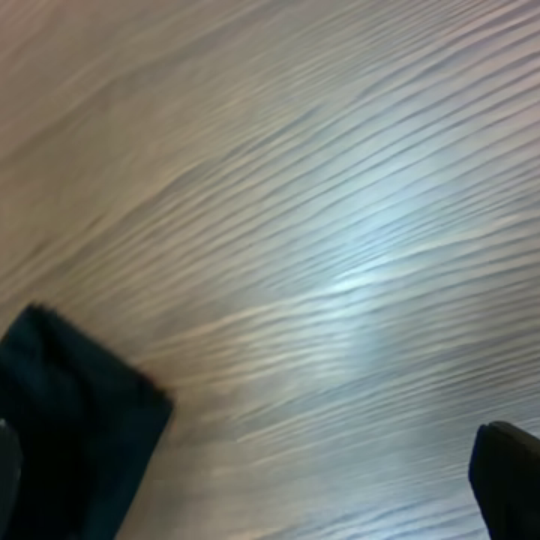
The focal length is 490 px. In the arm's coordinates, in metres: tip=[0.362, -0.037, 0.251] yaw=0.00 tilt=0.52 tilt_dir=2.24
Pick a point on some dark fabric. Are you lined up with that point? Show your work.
Dark fabric: pixel (84, 410)
Going straight down, the gripper lands at: (369, 308)
Gap right in the image ~ -0.224 m
Gap up in the image ~ -0.092 m
Image right, in the arm's axes = (cos(yaw), sin(yaw)) = (cos(0.00), sin(0.00)) = (1.000, 0.000)
Image up, in the arm's axes = (-sin(yaw), cos(yaw)) = (0.000, 1.000)
Move = gap right * image right + gap up * image up = -0.224 * (1.000, 0.000) + (-0.092) * (0.000, 1.000) = (-0.224, -0.092) m
Goal = tip + move = (0.362, -0.037) + (-0.224, -0.092) = (0.138, -0.129) m
Distance to move = sqrt((-0.224)**2 + (-0.092)**2) = 0.242 m
Lined up (within 0.02 m)? 0.242 >= 0.02, so no
